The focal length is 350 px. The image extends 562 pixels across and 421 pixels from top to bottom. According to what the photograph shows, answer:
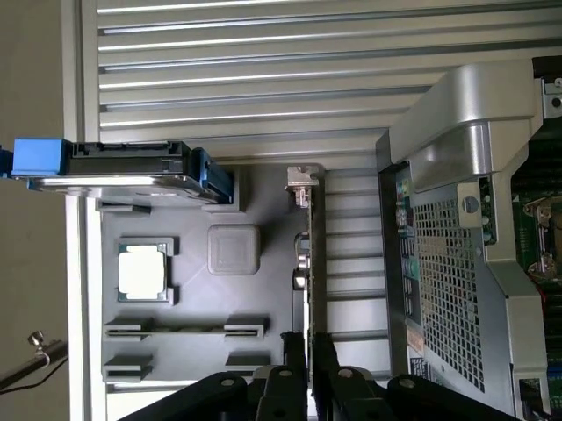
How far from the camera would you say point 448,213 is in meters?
0.223

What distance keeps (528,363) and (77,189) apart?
0.259 m

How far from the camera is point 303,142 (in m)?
0.346

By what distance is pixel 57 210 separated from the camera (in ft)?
4.150

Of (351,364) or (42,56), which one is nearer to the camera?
(351,364)

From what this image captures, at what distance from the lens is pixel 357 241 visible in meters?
0.340

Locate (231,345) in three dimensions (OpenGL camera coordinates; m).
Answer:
(-0.047, -0.125, -0.329)

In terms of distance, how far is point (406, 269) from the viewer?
310 mm

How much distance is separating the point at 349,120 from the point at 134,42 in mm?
235

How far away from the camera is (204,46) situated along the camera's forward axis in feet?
1.163

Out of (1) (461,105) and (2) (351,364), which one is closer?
(1) (461,105)

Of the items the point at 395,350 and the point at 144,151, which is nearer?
the point at 144,151

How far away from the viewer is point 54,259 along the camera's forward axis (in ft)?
4.125

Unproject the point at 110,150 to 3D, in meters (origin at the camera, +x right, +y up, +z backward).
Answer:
(-0.094, 0.035, -0.189)

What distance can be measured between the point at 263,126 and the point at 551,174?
27.4 cm

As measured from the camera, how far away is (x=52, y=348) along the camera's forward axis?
535 millimetres

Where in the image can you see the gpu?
(308,254)

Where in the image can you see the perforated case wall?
[438,245]

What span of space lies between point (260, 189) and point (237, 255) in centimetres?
15.2
